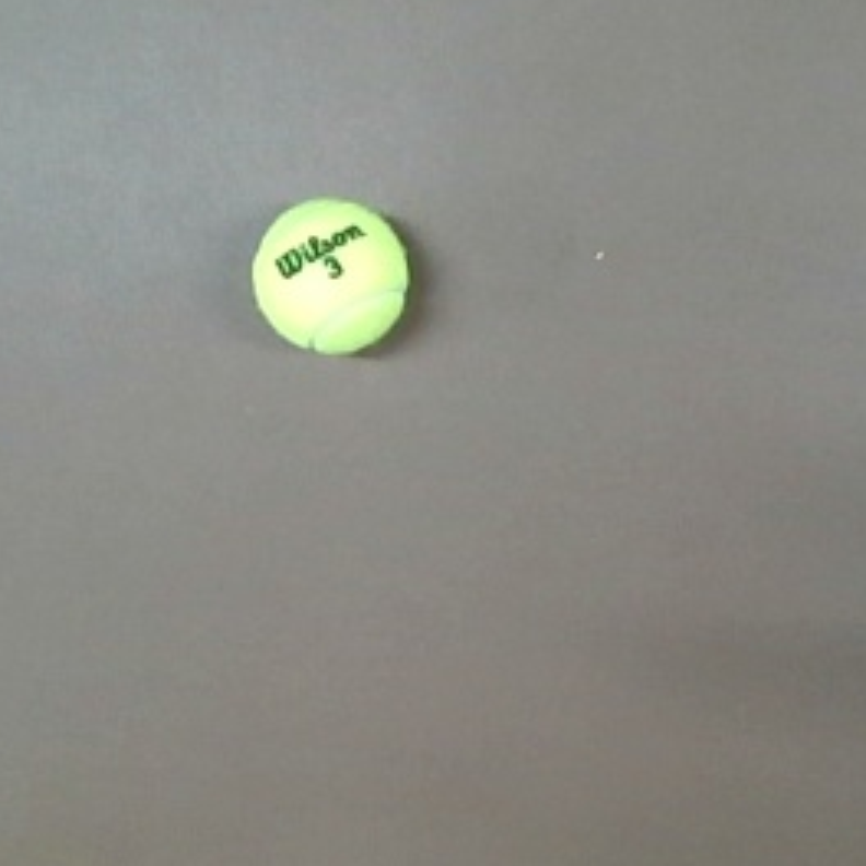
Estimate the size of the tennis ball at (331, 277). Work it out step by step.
Actual size ≈ 6.7 cm
Opposite edges: (254, 277), (408, 277)
Size in the image = 408 - 254 = 154 px
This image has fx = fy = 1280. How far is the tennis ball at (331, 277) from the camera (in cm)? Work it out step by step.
Depth = focal length · actual size / size in the image = 1280 · 6.7 / 154 = 55.7 cm
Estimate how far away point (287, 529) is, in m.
0.63
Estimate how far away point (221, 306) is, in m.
0.61
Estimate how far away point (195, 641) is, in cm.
63.8
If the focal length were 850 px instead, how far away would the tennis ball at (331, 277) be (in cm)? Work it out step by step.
Depth = focal length · actual size / size in the image = 850 · 6.7 / 154 = 37.0 cm
